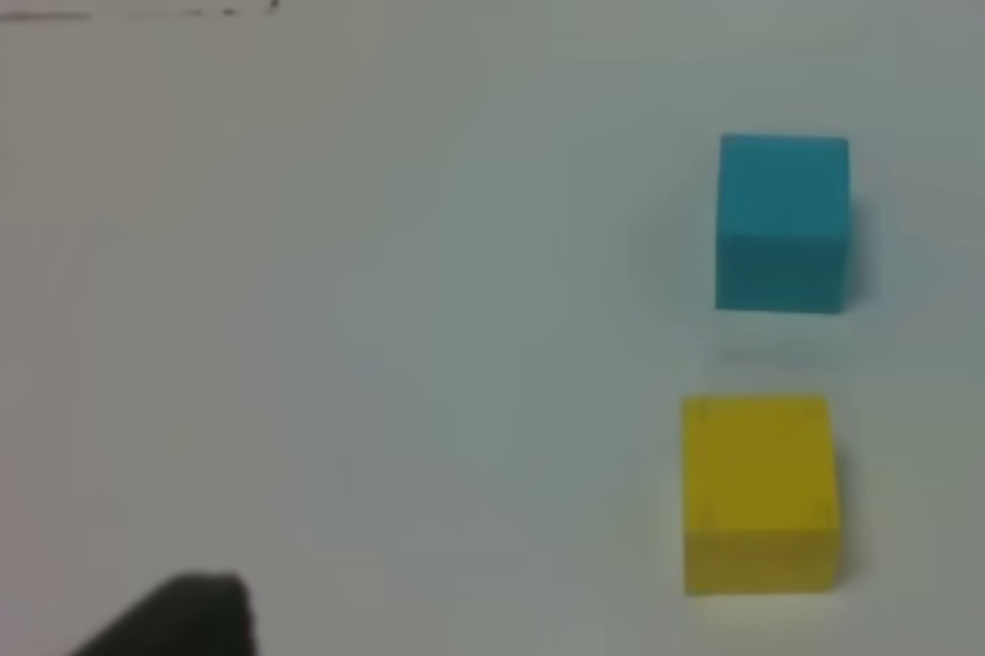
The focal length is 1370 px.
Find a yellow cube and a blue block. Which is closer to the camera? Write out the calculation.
Yellow cube: pixel (759, 478), depth: about 36.0 cm
Blue block: pixel (785, 181), depth: about 41.8 cm
Depths: 36.0 < 41.8
Closer to the camera: yellow cube
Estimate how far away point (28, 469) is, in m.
0.41
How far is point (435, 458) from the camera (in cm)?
40.6
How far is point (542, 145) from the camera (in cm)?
48.7
